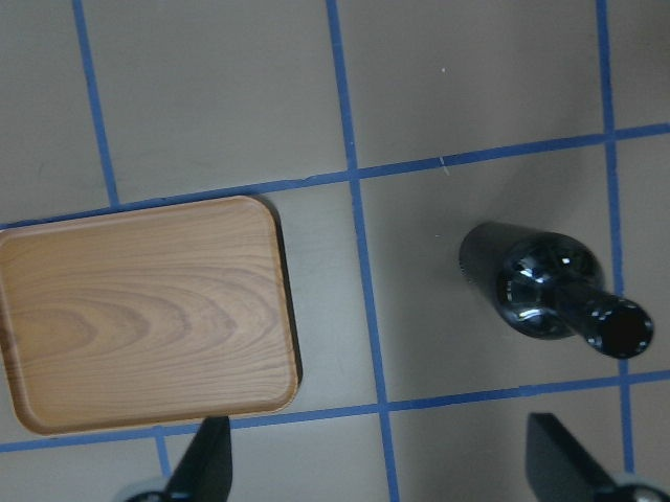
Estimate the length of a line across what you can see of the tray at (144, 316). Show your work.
True span ≈ 22.3 cm
Opposite edges: (130, 212), (158, 421)
Span in pixels = sqrt((158 - 130)^2 + (421 - 212)^2) = 211 px
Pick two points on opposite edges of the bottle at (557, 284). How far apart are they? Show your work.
True span ≈ 6.8 cm
Opposite edges: (544, 338), (569, 238)
Span in pixels = sqrt((569 - 544)^2 + (338 - 238)^2) = 103 px
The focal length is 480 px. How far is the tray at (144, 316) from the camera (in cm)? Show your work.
Distance from the camera = focal length * true span / span in pixels = 480 * 22.3 / 211 = 50.7 cm
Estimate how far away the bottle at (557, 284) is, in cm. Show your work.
Distance from the camera = focal length * true span / span in pixels = 480 * 6.8 / 103 = 31.7 cm
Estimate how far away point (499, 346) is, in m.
0.48
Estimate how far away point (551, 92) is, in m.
0.45
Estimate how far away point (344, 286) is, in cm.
48.5
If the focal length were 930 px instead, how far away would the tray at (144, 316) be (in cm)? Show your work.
Distance from the camera = focal length * true span / span in pixels = 930 * 22.3 / 211 = 98.3 cm
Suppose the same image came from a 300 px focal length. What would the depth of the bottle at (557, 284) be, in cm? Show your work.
Distance from the camera = focal length * true span / span in pixels = 300 * 6.8 / 103 = 19.8 cm
